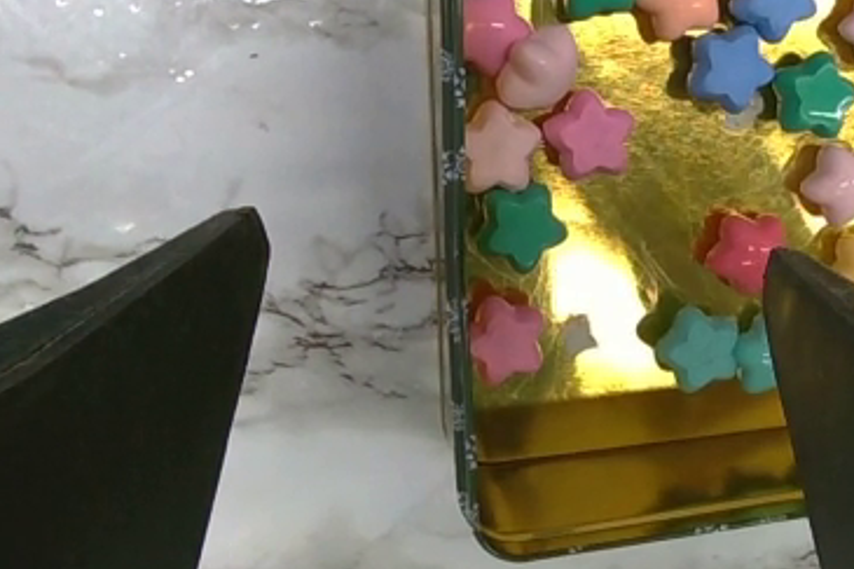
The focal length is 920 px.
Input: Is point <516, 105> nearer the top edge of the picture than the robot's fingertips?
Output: Yes
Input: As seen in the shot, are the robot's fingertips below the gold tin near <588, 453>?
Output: No
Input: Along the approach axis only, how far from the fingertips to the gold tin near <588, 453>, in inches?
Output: 0.9 inches
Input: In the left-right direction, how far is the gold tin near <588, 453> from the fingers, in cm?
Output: Right 1.9 centimetres
